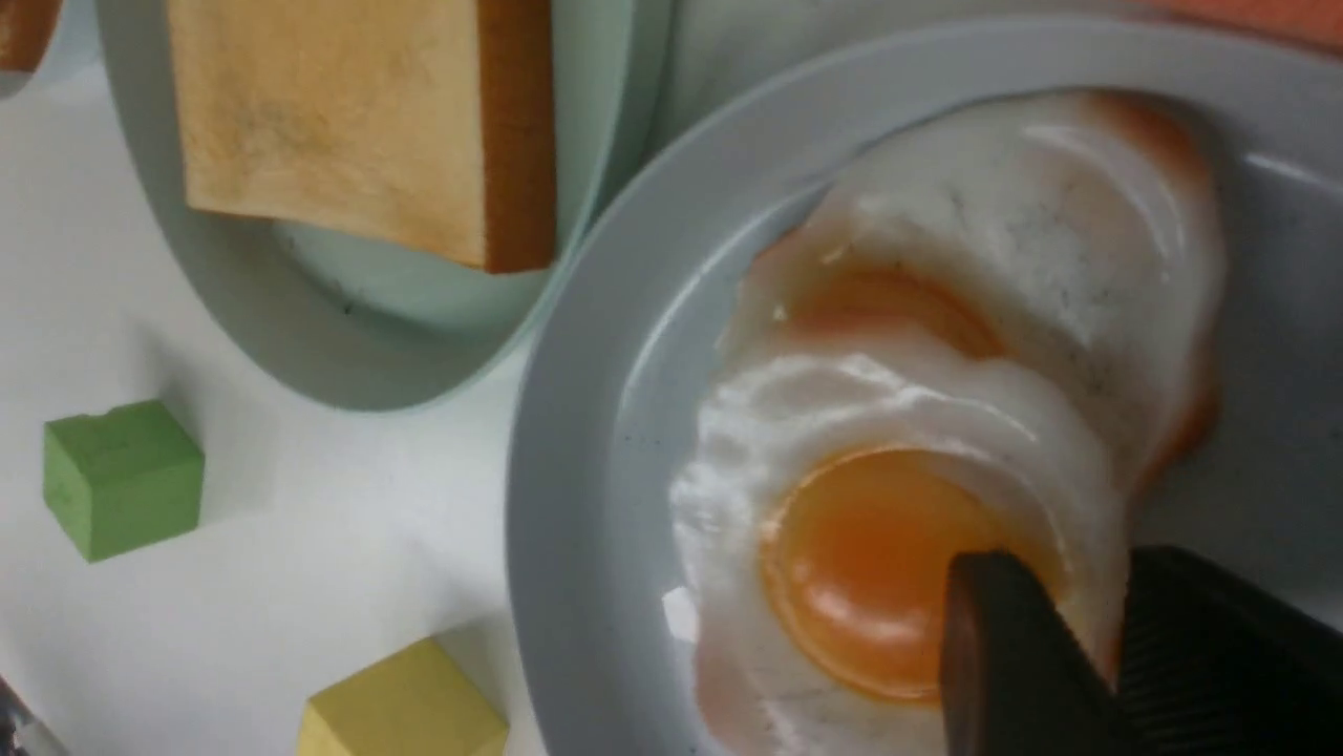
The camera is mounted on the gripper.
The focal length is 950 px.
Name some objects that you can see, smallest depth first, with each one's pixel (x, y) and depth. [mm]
gray plate: [621, 365]; 178 mm
toast slice: [425, 125]; 180 mm
yellow cube: [416, 700]; 236 mm
light green plate: [341, 320]; 238 mm
green cube: [124, 479]; 298 mm

